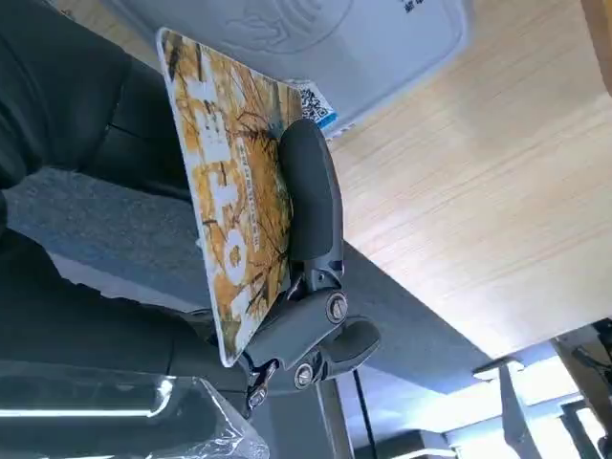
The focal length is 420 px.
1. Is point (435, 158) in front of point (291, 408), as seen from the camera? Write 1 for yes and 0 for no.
1
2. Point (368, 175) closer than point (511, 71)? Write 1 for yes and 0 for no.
0
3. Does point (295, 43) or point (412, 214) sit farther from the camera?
Point (412, 214)
